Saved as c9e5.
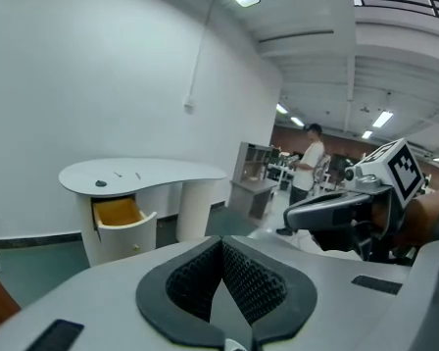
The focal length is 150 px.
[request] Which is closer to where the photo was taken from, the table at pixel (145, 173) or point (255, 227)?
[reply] the table at pixel (145, 173)
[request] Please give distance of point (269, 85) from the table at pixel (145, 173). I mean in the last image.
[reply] 244 centimetres
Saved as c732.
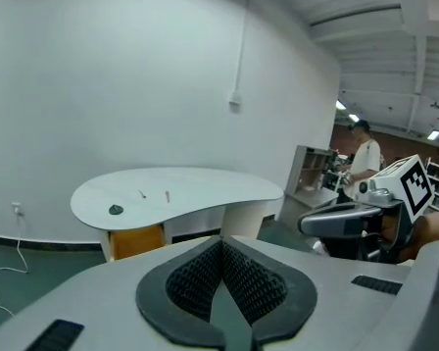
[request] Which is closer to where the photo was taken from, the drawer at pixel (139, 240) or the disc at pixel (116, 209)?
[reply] the disc
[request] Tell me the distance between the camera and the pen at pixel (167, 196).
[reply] 69 centimetres
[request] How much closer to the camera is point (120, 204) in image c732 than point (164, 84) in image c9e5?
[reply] 59 centimetres
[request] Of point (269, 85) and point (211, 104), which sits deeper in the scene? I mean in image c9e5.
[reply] point (269, 85)
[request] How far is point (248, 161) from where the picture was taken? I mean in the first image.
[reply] 228 centimetres
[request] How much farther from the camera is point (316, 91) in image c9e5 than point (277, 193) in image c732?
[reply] 193 centimetres
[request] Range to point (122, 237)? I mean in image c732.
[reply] 59 centimetres
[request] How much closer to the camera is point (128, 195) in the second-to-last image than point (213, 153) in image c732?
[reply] 41 centimetres
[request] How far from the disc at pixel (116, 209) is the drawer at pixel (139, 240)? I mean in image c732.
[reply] 23 centimetres
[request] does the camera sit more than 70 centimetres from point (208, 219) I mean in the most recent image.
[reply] yes
